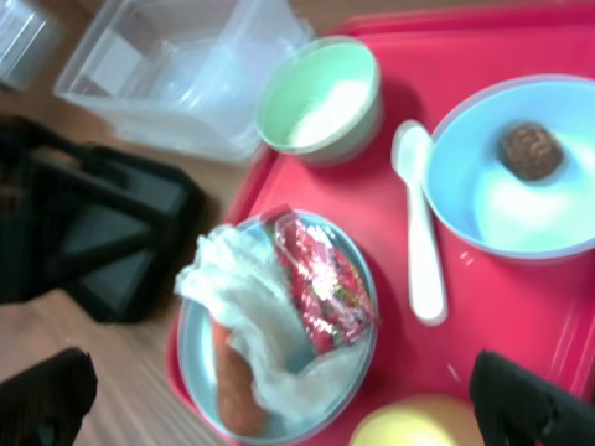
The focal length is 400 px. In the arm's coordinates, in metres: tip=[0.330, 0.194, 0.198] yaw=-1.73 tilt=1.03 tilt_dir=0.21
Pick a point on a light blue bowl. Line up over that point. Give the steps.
Light blue bowl: at (547, 218)
Going straight down, the gripper lands at: (414, 406)
Offset right in the image ≈ 0.084 m
Offset up in the image ≈ 0.114 m
Image right, in the arm's axes = (cos(yaw), sin(yaw)) = (cos(-1.73), sin(-1.73)) = (-0.159, -0.987)
Image up, in the arm's axes = (-sin(yaw), cos(yaw)) = (0.987, -0.159)
Move = offset right · image right + offset up · image up = 0.084 · (-0.159, -0.987) + 0.114 · (0.987, -0.159) = (0.099, -0.101) m
Target = tip + move = (0.330, 0.194) + (0.099, -0.101) = (0.429, 0.093) m
Distance to move = √(0.099² + (-0.101)²) = 0.141 m
Lined up before moving (within 0.02 m)? 0.141 ≥ 0.02, so no
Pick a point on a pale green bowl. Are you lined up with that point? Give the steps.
Pale green bowl: at (317, 115)
Going straight down, the gripper lands at: (414, 406)
Offset right in the image ≈ -0.072 m
Offset up in the image ≈ 0.271 m
Image right, in the arm's axes = (cos(yaw), sin(yaw)) = (cos(-1.73), sin(-1.73)) = (-0.159, -0.987)
Image up, in the arm's axes = (-sin(yaw), cos(yaw)) = (0.987, -0.159)
Move = offset right · image right + offset up · image up = -0.072 · (-0.159, -0.987) + 0.271 · (0.987, -0.159) = (0.279, 0.028) m
Target = tip + move = (0.330, 0.194) + (0.279, 0.028) = (0.609, 0.222) m
Distance to move = √(0.279² + 0.028²) = 0.280 m
Lined up (within 0.02 m)? 0.280 ≥ 0.02, so no
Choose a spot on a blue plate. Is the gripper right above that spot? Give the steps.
Blue plate: at (197, 352)
Going straight down, the gripper lands at: (414, 406)
Offset right in the image ≈ -0.202 m
Offset up in the image ≈ 0.055 m
Image right, in the arm's axes = (cos(yaw), sin(yaw)) = (cos(-1.73), sin(-1.73)) = (-0.159, -0.987)
Image up, in the arm's axes = (-sin(yaw), cos(yaw)) = (0.987, -0.159)
Move = offset right · image right + offset up · image up = -0.202 · (-0.159, -0.987) + 0.055 · (0.987, -0.159) = (0.086, 0.191) m
Target = tip + move = (0.330, 0.194) + (0.086, 0.191) = (0.416, 0.385) m
Distance to move = √(0.086² + 0.191²) = 0.209 m
Lined up (within 0.02 m)? 0.209 ≥ 0.02, so no
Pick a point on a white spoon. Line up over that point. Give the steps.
White spoon: at (412, 138)
Going straight down, the gripper lands at: (414, 406)
Offset right in the image ≈ 0.012 m
Offset up in the image ≈ 0.204 m
Image right, in the arm's axes = (cos(yaw), sin(yaw)) = (cos(-1.73), sin(-1.73)) = (-0.159, -0.987)
Image up, in the arm's axes = (-sin(yaw), cos(yaw)) = (0.987, -0.159)
Move = offset right · image right + offset up · image up = 0.012 · (-0.159, -0.987) + 0.204 · (0.987, -0.159) = (0.199, -0.044) m
Target = tip + move = (0.330, 0.194) + (0.199, -0.044) = (0.529, 0.150) m
Distance to move = √(0.199² + (-0.044)²) = 0.204 m
Lined up before moving (within 0.02 m)? 0.204 ≥ 0.02, so no
